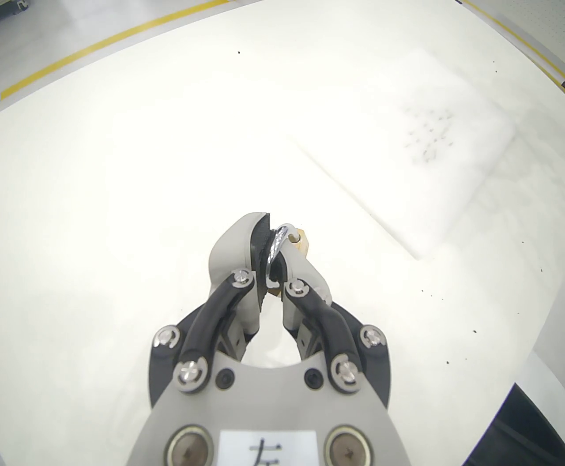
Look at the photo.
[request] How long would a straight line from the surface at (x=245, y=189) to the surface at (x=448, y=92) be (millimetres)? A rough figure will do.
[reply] 332
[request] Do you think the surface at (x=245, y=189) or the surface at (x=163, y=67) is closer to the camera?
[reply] surface at (x=245, y=189)
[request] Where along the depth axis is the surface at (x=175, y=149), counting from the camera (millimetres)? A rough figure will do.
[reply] 218
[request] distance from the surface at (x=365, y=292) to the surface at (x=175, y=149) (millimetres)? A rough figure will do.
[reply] 238
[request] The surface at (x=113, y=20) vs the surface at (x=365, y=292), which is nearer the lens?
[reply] surface at (x=365, y=292)
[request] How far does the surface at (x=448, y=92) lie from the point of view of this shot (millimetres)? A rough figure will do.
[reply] 285
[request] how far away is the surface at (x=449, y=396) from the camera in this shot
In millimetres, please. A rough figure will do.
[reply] 174
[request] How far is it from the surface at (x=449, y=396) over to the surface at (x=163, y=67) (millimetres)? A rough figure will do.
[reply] 471
